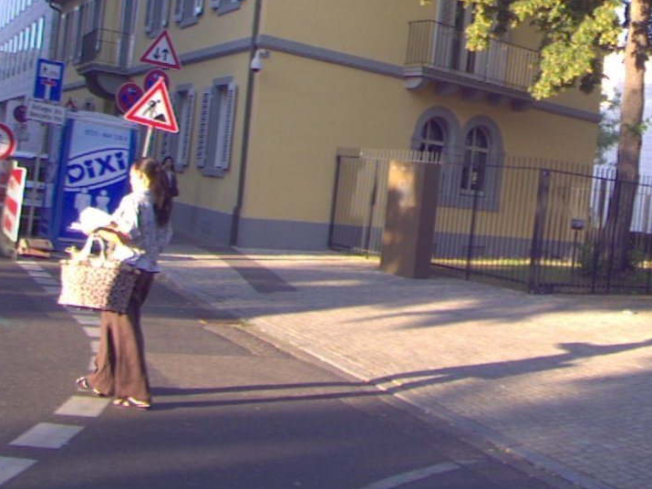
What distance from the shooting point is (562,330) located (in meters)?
11.0

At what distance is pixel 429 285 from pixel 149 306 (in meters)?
9.25

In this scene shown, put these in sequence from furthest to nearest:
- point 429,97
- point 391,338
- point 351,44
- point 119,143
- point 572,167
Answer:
1. point 572,167
2. point 429,97
3. point 351,44
4. point 119,143
5. point 391,338

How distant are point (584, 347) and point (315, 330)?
120 inches

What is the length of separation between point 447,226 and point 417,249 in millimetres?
6301

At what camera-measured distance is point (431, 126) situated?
21.5 meters

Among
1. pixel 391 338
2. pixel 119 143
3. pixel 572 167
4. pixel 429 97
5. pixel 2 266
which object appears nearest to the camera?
pixel 391 338

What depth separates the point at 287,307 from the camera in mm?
11831

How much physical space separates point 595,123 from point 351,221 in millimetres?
8567

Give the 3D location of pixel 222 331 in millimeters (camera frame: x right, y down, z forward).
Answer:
(-1051, 870, 9874)

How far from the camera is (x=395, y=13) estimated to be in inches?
788

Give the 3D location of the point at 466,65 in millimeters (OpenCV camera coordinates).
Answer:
(3417, -4210, 21593)

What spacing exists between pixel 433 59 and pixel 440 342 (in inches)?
474

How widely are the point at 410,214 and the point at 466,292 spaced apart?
6.81ft

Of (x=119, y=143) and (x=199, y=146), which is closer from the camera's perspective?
(x=119, y=143)

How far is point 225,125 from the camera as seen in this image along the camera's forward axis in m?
21.2

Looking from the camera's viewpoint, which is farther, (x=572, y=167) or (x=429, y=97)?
(x=572, y=167)

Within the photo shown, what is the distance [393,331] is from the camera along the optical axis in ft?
34.0

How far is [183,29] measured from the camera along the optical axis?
929 inches

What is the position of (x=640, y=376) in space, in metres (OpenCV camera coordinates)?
(3.06, 1.25, 8.50)

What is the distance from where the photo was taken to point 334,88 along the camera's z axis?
19295mm

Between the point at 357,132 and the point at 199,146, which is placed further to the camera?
the point at 199,146

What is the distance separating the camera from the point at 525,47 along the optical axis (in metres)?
22.4
